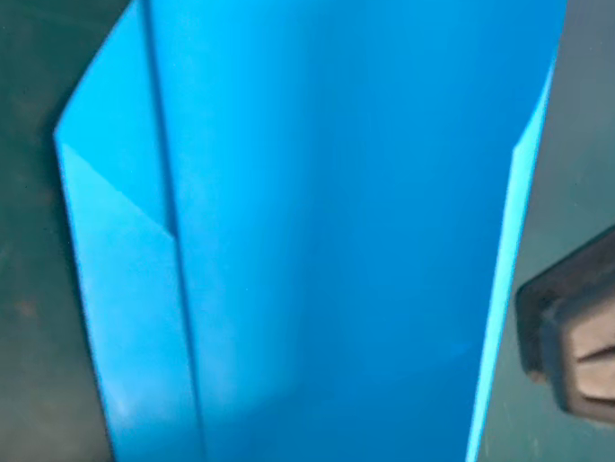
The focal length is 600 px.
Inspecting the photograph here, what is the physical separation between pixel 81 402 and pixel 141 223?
0.87 inches

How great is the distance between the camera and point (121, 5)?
0.089 meters

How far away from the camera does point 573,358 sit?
8.4cm

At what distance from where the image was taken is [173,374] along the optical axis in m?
0.093

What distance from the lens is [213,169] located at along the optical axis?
94mm

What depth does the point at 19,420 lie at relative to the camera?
0.082m

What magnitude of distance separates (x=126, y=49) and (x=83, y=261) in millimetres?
27

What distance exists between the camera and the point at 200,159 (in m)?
0.093

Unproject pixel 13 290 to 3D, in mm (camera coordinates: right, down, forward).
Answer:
(-33, 6, 82)

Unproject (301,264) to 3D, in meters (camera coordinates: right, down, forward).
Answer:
(0.000, 0.005, 0.100)

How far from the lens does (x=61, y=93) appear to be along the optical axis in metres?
0.084

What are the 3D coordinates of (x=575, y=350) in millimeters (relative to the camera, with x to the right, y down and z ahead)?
(40, 17, 85)

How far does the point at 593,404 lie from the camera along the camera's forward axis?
0.274ft

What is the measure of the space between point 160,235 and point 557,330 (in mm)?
58

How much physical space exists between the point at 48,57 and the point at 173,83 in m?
0.015

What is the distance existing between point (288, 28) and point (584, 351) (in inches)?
2.60

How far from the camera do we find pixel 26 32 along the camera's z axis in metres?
0.082

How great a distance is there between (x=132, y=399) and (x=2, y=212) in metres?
0.028
